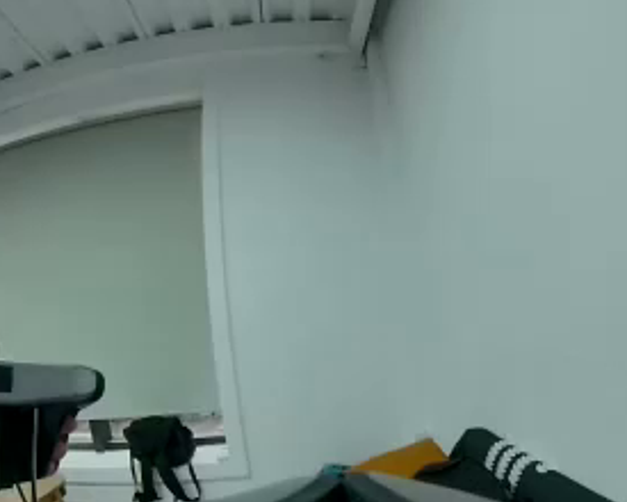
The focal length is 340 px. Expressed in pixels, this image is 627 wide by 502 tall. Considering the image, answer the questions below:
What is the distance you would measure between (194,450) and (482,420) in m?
1.443

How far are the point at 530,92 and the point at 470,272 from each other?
0.596m

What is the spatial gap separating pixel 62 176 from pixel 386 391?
2319 millimetres

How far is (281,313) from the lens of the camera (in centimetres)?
171.2

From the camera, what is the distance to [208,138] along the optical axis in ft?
6.243

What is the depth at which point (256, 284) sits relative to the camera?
174.1 cm

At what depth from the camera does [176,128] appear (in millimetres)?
2018

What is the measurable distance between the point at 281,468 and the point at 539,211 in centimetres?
162.8

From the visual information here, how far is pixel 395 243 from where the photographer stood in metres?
1.754

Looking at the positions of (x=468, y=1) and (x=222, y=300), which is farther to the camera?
(x=222, y=300)

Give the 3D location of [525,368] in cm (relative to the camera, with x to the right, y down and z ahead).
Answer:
(56.9, 30.9, 78.7)

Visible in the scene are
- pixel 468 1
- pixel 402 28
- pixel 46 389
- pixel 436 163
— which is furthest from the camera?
pixel 402 28

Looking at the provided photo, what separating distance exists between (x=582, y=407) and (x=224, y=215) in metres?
1.707

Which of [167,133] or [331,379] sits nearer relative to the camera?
[331,379]

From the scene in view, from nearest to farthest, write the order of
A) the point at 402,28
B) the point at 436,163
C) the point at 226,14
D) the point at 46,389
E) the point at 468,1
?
the point at 46,389 < the point at 468,1 < the point at 436,163 < the point at 402,28 < the point at 226,14

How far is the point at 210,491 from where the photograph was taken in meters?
1.511

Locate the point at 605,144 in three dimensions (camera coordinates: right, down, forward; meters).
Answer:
(0.566, -0.228, 0.537)

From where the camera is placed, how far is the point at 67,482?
59.94 inches

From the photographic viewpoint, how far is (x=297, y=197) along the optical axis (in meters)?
1.837

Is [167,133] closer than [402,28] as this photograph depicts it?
No

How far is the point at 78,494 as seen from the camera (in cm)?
150.7

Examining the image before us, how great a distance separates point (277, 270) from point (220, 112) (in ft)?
3.214

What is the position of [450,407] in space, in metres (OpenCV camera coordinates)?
(0.547, 0.627, 1.228)
